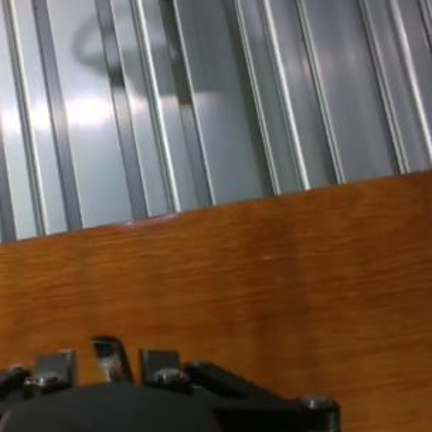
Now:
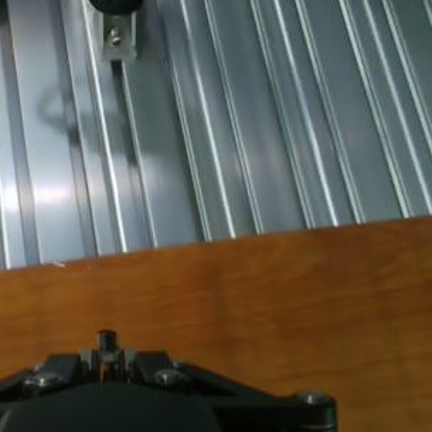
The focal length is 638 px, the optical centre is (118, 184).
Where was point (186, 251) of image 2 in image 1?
[249, 207]
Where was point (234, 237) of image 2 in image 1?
[307, 185]
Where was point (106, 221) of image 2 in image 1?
[156, 176]
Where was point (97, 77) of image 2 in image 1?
[141, 3]
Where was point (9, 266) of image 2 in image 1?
[48, 232]
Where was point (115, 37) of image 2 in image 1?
out of view
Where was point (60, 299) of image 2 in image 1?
[105, 267]
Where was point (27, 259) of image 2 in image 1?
[68, 223]
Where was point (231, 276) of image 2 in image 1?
[303, 235]
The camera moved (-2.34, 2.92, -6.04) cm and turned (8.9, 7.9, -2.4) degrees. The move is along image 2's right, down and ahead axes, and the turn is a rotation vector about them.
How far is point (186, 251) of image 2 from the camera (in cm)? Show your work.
In image 1: (249, 207)
Lens distortion: small
Corrected for the turn = (249, 207) rotated by (-8.9, -7.9, 2.4) degrees = (158, 310)
Shift in y = 310 − 251 = 59 px
Pixels from centre = 310 − 184 = 126 px
Depth = (focal length × move down − pixels from centre × move ahead) ÷ shift = (638 × 2.92 − 126 × (-6.04)) ÷ 59 = (1862.96 − (-761.04)) ÷ 59 = 2624 ÷ 59 = 44.5 cm
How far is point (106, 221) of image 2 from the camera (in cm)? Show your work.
In image 1: (156, 176)
Lens distortion: small
Corrected for the turn = (156, 176) rotated by (-8.9, -7.9, 2.4) degrees = (66, 276)
Shift in y = 276 − 221 = 55 px
Pixels from centre = 276 − 184 = 92 px
Depth = (focal length × move down − pixels from centre × move ahead) ÷ shift = (638 × 2.92 − 92 × (-6.04)) ÷ 55 = (1862.96 − (-555.68)) ÷ 55 = 2418.64 ÷ 55 = 44.0 cm
